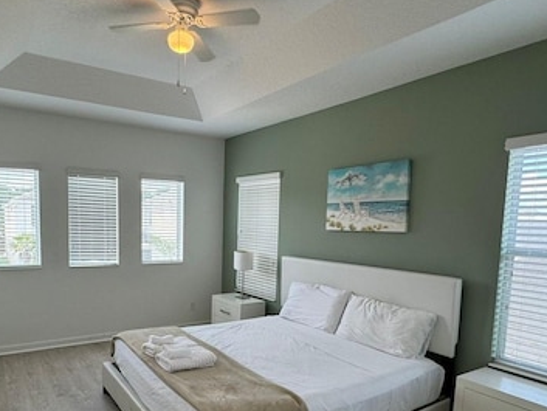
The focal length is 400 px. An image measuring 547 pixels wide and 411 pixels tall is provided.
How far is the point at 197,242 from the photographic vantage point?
5.69 meters

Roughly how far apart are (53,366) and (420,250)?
149 inches

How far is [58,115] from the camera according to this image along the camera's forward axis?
450 cm

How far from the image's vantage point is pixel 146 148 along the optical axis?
518 centimetres

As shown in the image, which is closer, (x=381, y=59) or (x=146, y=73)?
(x=381, y=59)

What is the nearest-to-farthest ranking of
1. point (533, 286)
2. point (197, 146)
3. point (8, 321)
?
1. point (533, 286)
2. point (8, 321)
3. point (197, 146)

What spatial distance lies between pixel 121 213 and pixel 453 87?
377cm

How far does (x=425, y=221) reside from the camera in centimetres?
355

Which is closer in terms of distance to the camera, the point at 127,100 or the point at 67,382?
the point at 67,382

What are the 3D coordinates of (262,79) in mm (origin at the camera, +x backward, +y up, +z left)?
(-3915, 1114, 142)

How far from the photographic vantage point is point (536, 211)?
9.73 ft

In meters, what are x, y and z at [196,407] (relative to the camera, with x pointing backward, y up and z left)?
(-1.99, -1.10, 0.43)

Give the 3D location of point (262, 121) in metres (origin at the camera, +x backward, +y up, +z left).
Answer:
(-5.00, 0.95, 0.18)

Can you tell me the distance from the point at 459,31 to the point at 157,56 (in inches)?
92.9

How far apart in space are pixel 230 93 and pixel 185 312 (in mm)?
3047

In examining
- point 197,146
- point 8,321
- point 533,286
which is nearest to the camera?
point 533,286

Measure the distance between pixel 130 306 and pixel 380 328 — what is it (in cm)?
325

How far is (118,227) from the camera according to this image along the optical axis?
16.2 feet

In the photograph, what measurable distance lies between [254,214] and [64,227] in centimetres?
241

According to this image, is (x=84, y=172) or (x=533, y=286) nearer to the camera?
(x=533, y=286)

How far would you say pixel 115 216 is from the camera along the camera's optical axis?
4914mm

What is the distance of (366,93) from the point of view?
4.09m

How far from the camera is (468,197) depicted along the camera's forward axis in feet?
10.8
